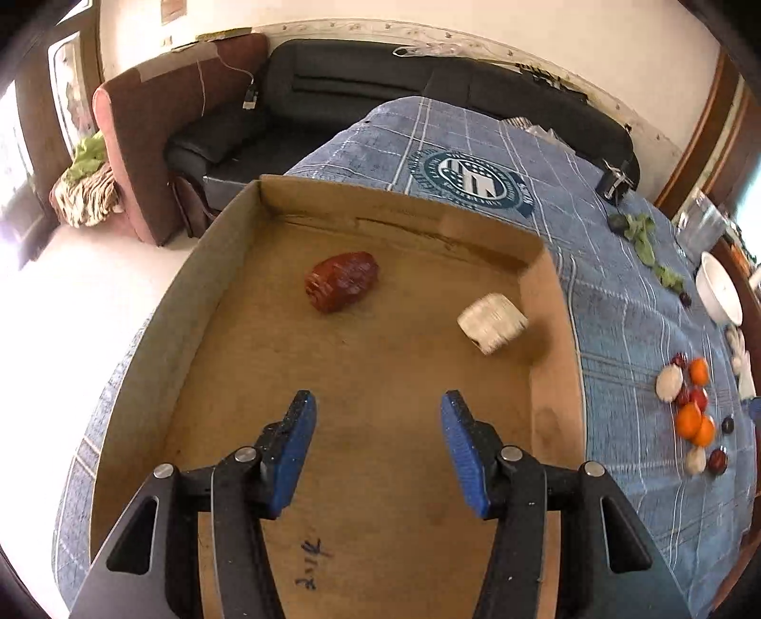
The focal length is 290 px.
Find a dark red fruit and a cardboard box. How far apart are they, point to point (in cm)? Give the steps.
Dark red fruit: pixel (341, 281), depth ≈ 15.5 cm
Cardboard box: pixel (229, 267), depth ≈ 15.9 cm
Gap in the image plane ≈ 7.2 cm
Depth gap = 15.9 - 15.5 = 0.4 cm
Distance = √(gap in the image plane² + depth gap²) = √(7.2² + 0.4²) = 7.2 cm
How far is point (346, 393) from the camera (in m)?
0.142
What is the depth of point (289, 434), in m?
0.087
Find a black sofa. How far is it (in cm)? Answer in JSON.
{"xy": [428, 91], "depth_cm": 92.3}
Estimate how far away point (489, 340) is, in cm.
15.1
